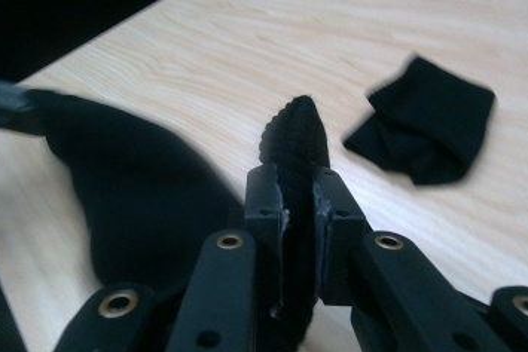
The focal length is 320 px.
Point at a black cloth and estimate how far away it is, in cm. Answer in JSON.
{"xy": [420, 137], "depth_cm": 21.7}
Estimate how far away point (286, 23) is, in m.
0.406
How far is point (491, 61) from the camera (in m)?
0.280
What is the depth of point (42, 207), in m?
0.284
